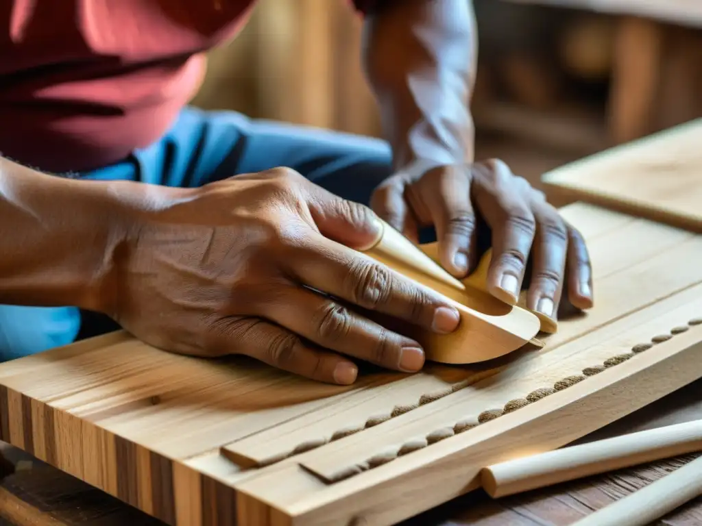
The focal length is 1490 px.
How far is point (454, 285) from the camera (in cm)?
75.3
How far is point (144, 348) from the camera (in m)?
0.738
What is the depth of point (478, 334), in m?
0.710
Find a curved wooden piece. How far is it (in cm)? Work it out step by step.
Location: (472, 304)
Edge pixels: (377, 242), (513, 351)
Span in pixels = √((513 − 377)² + (351 − 242)²) = 174 px
Physical span ≈ 8.5 cm
Depth = focal length × physical span ÷ span in pixels = 1490 × 8.5 ÷ 174 = 72.8 cm
